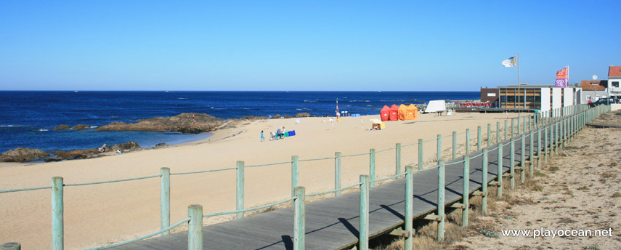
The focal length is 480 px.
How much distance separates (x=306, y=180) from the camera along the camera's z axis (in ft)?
44.9

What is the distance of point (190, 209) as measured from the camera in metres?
3.96

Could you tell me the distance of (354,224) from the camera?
6.73 m

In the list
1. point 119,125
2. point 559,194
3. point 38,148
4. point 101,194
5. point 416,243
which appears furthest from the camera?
point 119,125

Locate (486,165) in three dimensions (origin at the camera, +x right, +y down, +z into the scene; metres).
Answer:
(3.46, 0.79, 9.34)

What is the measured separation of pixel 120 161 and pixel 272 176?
31.3ft

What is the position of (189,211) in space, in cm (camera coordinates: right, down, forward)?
(-102, 72, 400)

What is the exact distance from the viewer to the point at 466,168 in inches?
326

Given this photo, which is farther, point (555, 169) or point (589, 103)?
point (589, 103)

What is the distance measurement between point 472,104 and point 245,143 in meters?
29.5

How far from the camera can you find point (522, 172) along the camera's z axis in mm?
12450

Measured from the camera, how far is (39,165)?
21641 millimetres

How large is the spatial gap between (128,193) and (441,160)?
901 centimetres

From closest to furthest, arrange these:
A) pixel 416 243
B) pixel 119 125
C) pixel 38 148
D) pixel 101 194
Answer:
1. pixel 416 243
2. pixel 101 194
3. pixel 38 148
4. pixel 119 125

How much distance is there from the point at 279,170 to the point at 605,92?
59.7 meters

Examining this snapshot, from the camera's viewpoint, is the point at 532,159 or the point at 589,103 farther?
the point at 589,103

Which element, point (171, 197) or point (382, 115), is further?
point (382, 115)

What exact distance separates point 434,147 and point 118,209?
13.0m

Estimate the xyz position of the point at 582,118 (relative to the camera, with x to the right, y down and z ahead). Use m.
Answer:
(14.15, -0.32, 24.83)

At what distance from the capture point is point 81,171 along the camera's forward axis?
18.7 meters

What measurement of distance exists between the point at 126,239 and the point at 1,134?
4029 centimetres

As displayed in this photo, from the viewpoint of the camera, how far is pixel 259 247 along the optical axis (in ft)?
18.5

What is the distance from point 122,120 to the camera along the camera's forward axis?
58.1 m
